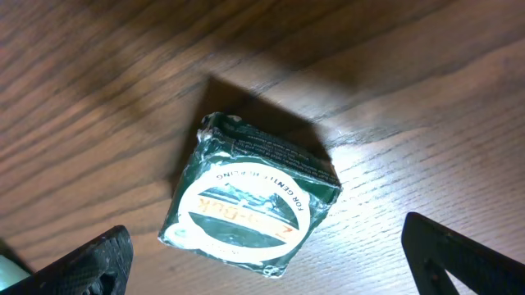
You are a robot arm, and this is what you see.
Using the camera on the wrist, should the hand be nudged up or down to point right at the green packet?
In the picture, up.
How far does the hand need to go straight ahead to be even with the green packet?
0.017 metres.
